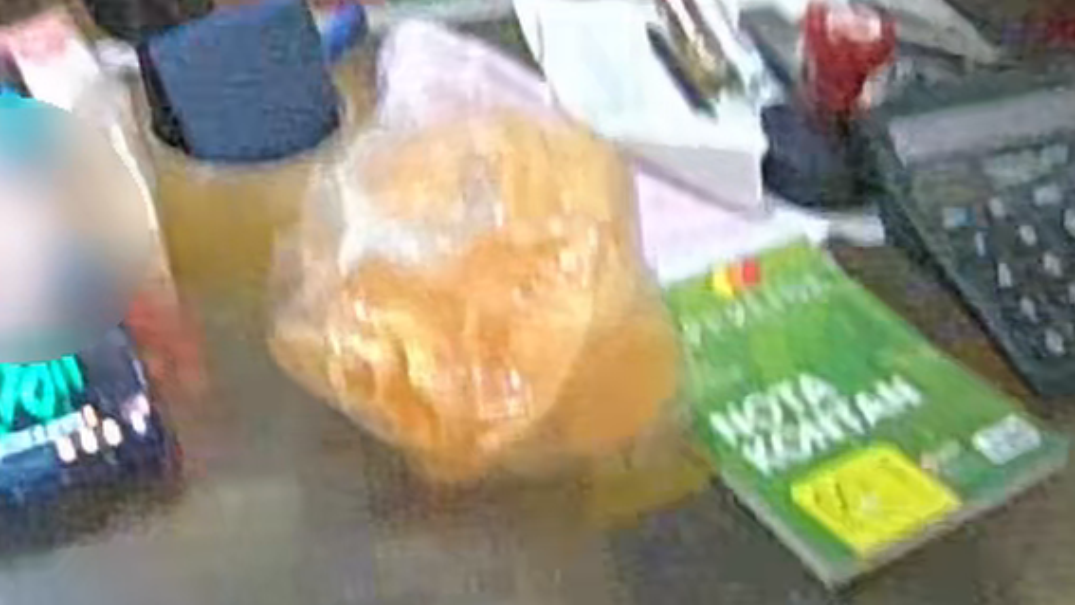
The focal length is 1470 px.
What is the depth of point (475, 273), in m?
0.460
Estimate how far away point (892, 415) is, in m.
0.530
